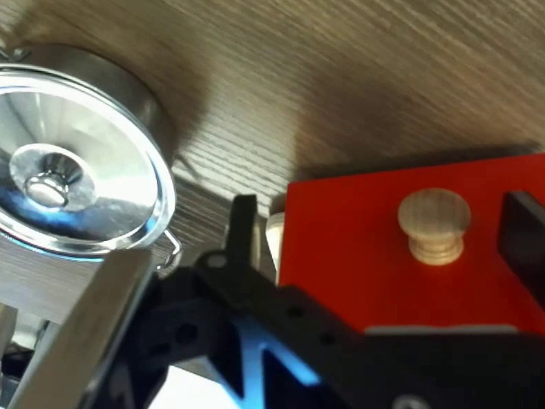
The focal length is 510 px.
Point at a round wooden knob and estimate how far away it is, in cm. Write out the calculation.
Position in the image: (434, 215)
Endpoints: (434, 188), (434, 265)
Apparent size = 265 - 188 = 77 px
Actual size ≈ 2.8 cm
Depth = focal length × actual size / apparent size = 510 × 2.8 / 77 = 18.5 cm
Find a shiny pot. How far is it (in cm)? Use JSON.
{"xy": [43, 173], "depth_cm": 20.2}
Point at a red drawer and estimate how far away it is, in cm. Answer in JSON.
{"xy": [353, 257], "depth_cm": 18.6}
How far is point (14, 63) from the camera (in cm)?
17.9
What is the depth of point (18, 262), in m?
0.295
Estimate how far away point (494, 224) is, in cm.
18.3
